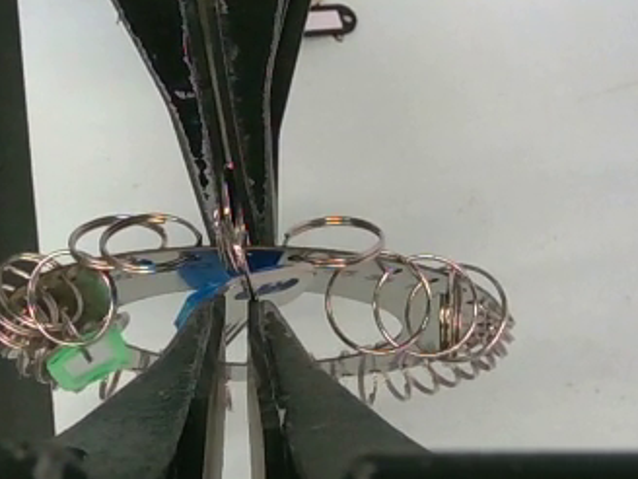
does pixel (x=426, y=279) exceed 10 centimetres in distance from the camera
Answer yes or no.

yes

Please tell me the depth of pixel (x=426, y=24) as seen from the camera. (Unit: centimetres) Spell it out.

fifty centimetres

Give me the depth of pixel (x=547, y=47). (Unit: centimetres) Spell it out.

fifty-two centimetres

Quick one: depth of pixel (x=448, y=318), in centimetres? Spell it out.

eighteen centimetres

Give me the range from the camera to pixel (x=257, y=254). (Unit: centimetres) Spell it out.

sixteen centimetres

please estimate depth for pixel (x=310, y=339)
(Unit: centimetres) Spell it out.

forty-two centimetres

